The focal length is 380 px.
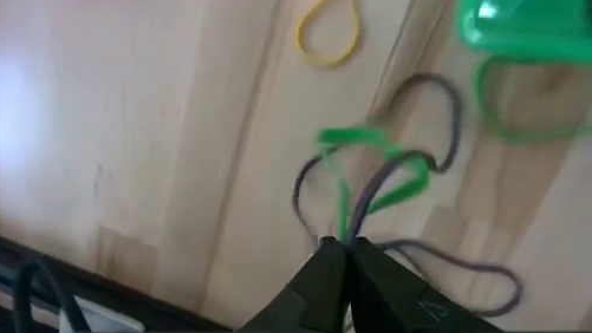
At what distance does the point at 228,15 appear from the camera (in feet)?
0.59

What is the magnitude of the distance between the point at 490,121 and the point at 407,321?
0.13 meters

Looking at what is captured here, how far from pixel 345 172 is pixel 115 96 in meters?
0.12

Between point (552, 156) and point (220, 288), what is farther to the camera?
point (220, 288)

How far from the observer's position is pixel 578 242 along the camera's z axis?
16.8 centimetres

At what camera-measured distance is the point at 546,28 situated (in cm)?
14.8

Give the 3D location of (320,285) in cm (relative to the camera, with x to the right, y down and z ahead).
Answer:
(0.5, 2.3, 7.3)

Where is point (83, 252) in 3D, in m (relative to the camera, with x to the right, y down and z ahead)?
(-0.128, 0.052, 0.233)

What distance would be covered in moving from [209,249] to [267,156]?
65mm

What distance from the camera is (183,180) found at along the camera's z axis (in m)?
0.21

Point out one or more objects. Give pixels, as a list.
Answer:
- yellow band [326,30]
- green rubber band [370,174]

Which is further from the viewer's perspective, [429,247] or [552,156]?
[429,247]

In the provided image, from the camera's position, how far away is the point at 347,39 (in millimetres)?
170

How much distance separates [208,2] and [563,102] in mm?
161

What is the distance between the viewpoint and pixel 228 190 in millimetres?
201

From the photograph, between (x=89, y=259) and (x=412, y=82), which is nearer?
(x=412, y=82)

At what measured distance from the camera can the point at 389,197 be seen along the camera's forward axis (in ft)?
0.60

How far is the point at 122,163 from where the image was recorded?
0.21 meters
